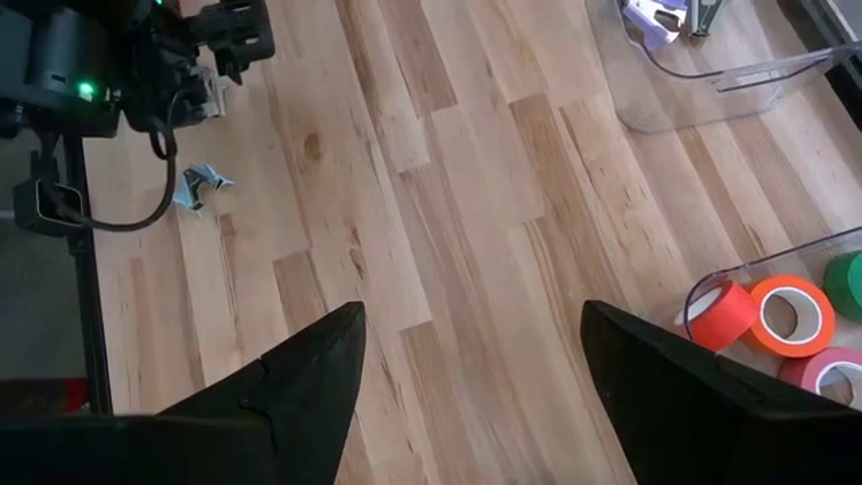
Prompt: Would the tape rolls at 781,317 remain out ahead of the end effector after it moves 0.15 meters forward? Reply YES or NO.
Response: YES

Prompt: Is the tape rolls at 781,317 on the gripper's right or left side?
Response: right

Prompt: How big a vertical shift, in the gripper frame, aims the gripper at the tape rolls at 781,317, in m? Count down as positive.
Response: 0.12

